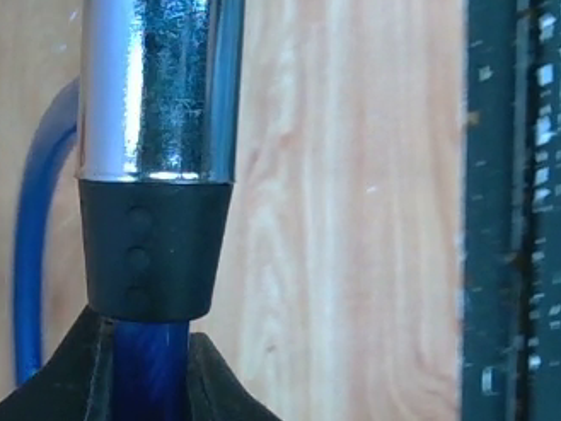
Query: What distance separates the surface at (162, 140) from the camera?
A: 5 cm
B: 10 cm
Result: B
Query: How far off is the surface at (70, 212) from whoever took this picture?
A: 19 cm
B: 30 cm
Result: B
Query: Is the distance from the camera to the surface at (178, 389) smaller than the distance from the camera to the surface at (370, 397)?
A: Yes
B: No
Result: A
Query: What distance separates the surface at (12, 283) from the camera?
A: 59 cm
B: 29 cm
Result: B
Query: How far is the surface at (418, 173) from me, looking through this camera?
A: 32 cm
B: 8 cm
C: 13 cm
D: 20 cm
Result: A
